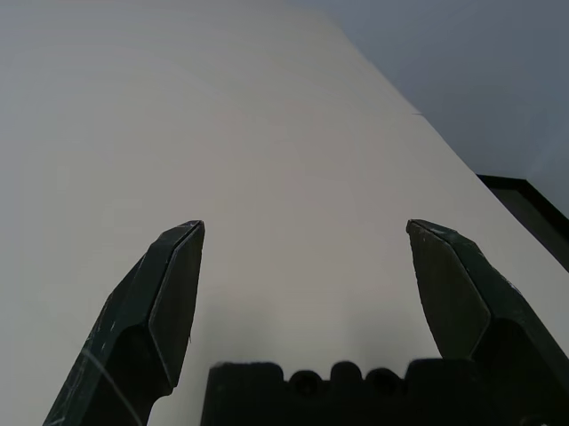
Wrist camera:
How far from the camera would you say point (512, 133) is in centimeters? Round it. Just the number.
136
Could you work out the distance between point (176, 248) and point (85, 270) in centimeters? Round it. Just the number.
12
Quick one: point (499, 253) or point (85, 270), which is farther out from the camera?
point (499, 253)
What's the depth of point (90, 78) in this frame in centimeters? Round it. Just the number.
36
Does point (550, 216) lie farther from the camera than point (220, 186)? Yes or no?
Yes.
What's the distance from my viewpoint to point (176, 248) in centimeters? Round it. Just the number.
10
